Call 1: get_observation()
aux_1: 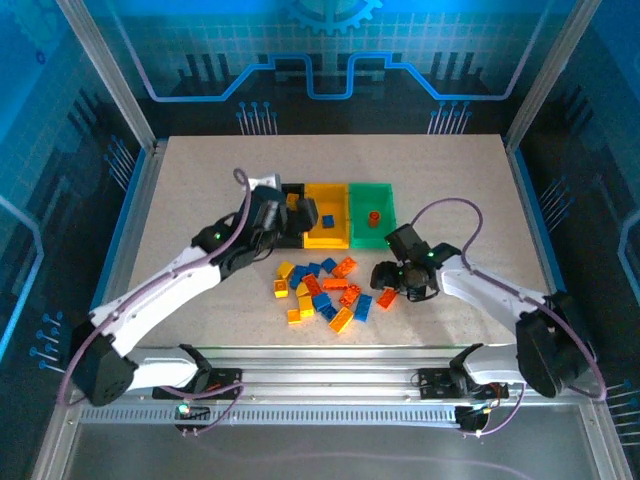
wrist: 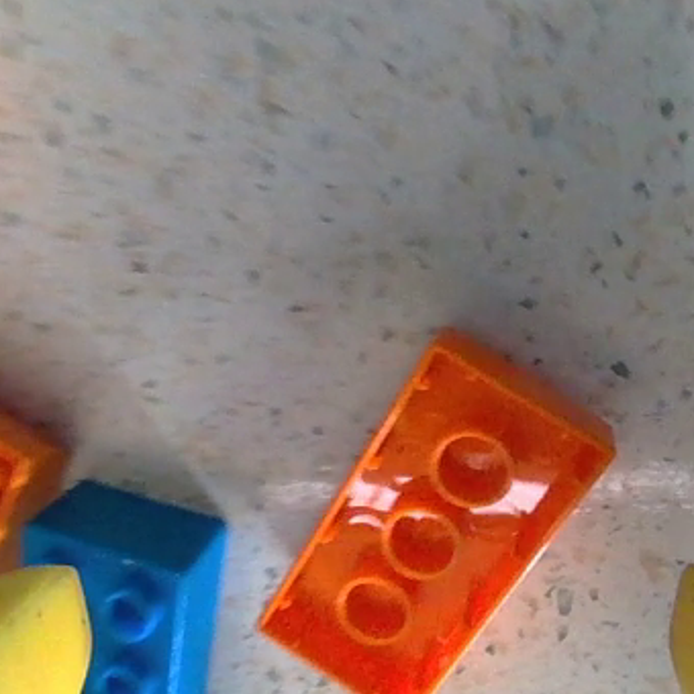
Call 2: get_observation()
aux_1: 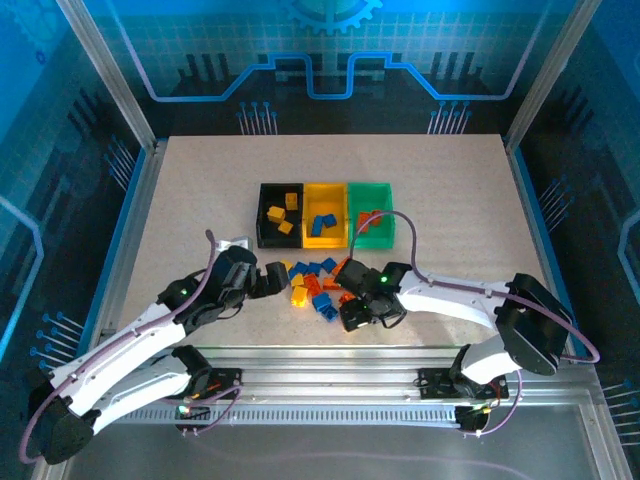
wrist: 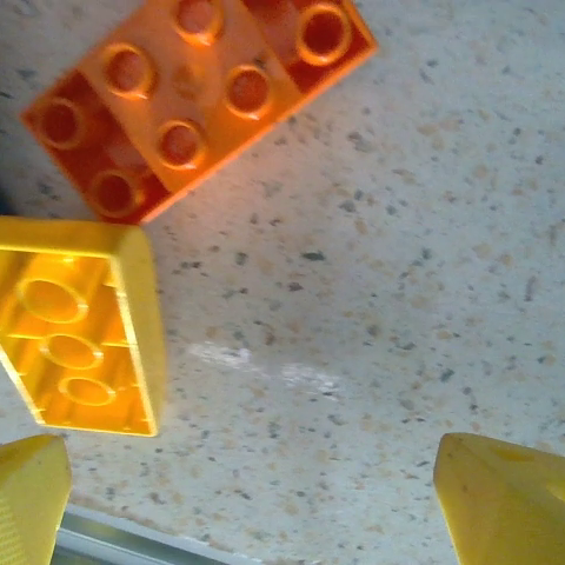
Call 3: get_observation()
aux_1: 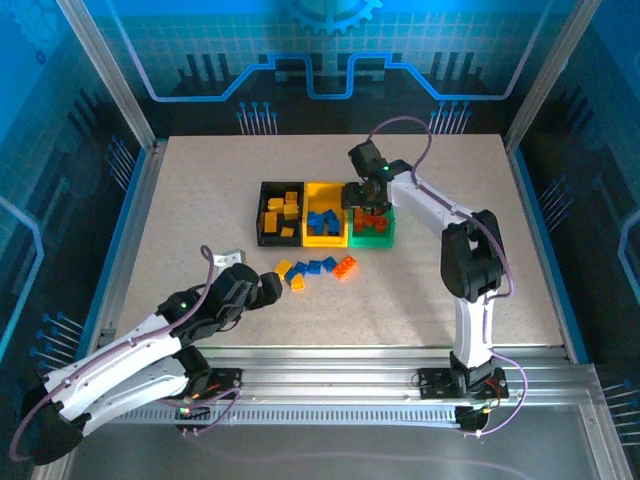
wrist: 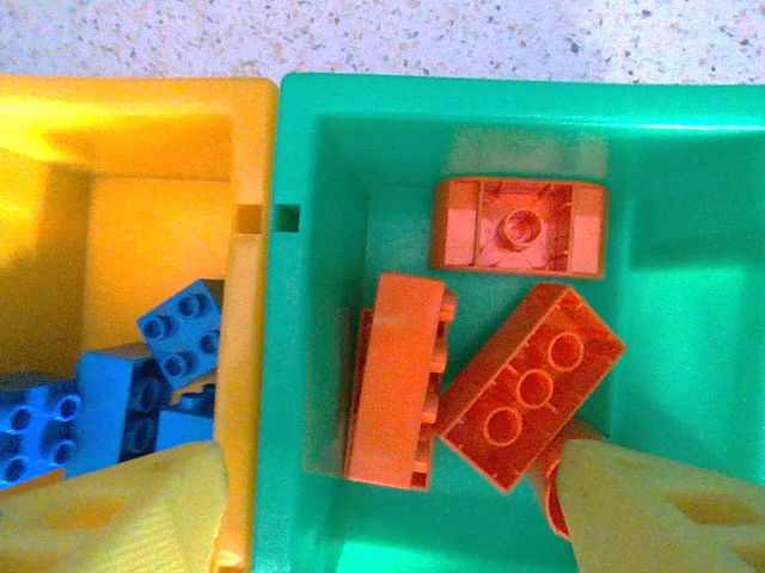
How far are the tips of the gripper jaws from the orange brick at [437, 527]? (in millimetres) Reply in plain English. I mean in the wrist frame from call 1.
It's 40 millimetres.
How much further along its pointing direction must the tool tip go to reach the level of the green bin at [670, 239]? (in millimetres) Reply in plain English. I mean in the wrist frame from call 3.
The green bin at [670, 239] is 65 millimetres ahead.
